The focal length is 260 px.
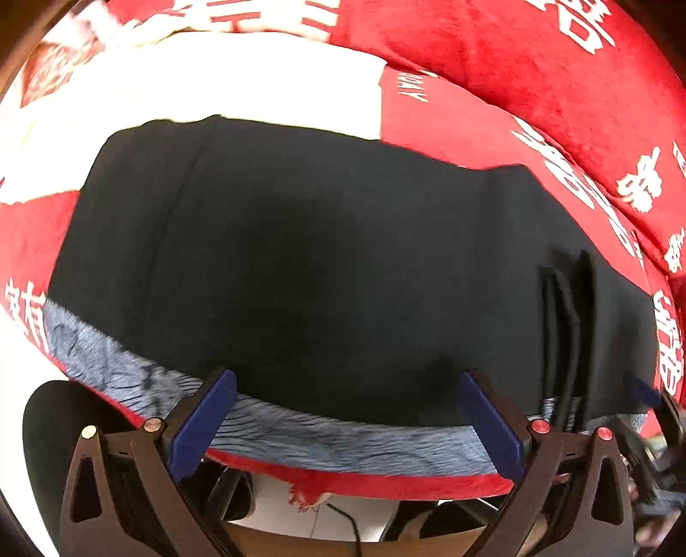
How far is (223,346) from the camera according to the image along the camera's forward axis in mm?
106

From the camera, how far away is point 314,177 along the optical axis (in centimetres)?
12.8

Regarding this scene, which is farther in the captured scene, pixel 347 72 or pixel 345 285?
pixel 347 72

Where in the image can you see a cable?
(355, 528)

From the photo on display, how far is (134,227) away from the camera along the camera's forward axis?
10.4cm

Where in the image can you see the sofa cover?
(493,64)

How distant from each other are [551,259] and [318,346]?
16.4 cm

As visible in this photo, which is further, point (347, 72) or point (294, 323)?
point (347, 72)

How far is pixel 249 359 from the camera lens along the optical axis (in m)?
0.11

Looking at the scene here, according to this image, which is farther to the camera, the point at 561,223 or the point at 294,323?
the point at 561,223

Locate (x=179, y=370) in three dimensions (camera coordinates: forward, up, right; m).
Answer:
(0.101, -0.037, -0.076)

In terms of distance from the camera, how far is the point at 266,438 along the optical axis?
0.10m

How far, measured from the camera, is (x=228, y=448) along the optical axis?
3.97 inches

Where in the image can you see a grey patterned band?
(300, 433)

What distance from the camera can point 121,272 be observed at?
100 millimetres

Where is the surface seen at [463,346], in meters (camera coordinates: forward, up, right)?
(0.122, -0.028, 0.060)

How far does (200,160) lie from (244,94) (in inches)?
5.19

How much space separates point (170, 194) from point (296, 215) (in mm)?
71

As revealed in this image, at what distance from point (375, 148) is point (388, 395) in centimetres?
13.5

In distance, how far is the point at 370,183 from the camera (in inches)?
5.27
